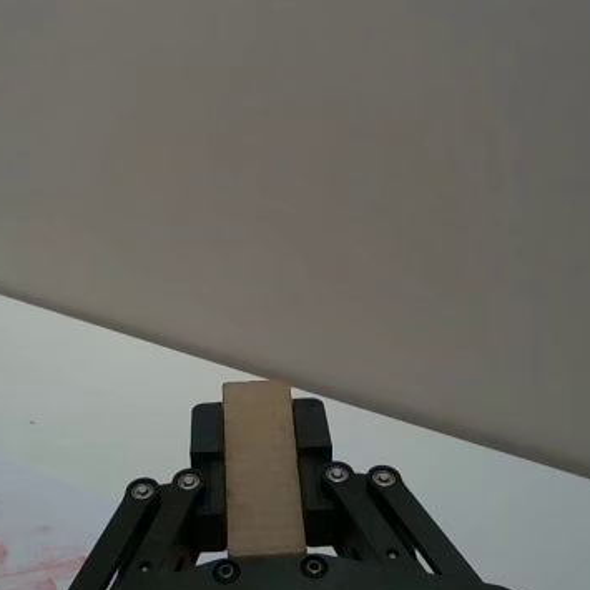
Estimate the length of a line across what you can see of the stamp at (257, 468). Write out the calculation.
Actual span: about 1.7 cm
Endpoints: (225, 470), (298, 466)
Apparent span = sqrt((298 - 225)^2 + (470 - 466)^2) = 73 px
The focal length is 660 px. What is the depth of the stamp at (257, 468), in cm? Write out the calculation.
Distance = focal length * actual span / apparent span = 660 * 1.7 / 73 = 15.4 cm
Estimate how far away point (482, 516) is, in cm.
34.8
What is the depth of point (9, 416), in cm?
41.2
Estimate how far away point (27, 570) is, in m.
0.319
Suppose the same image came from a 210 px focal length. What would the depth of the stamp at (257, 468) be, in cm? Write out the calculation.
Distance = focal length * actual span / apparent span = 210 * 1.7 / 73 = 4.9 cm
